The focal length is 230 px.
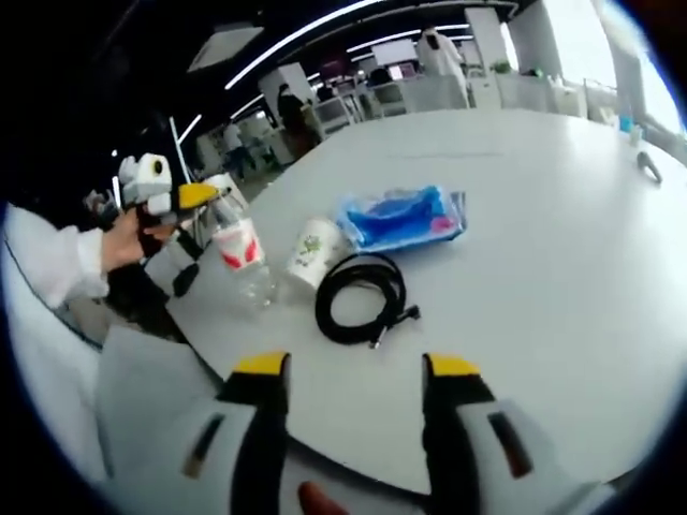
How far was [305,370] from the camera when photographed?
213mm

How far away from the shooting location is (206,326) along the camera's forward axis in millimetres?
321

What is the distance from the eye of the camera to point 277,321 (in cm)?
27.7

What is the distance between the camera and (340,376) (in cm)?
19.7

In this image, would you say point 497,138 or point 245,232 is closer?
point 245,232

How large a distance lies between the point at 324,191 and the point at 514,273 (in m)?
0.429

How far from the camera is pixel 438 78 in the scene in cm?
109.9

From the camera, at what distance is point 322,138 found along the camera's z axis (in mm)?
2765

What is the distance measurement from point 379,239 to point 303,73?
6.119 metres

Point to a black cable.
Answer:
(363, 300)

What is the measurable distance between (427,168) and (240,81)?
20.438 ft

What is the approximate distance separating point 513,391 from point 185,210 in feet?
1.234

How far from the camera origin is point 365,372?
0.191 metres

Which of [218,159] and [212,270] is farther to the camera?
[218,159]

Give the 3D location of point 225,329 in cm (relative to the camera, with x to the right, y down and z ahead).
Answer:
(-19.5, 11.2, 29.8)

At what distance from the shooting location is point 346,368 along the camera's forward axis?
201 mm

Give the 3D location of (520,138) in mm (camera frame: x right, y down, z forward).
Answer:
(450, -318, 411)

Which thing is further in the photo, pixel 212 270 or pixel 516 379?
pixel 212 270
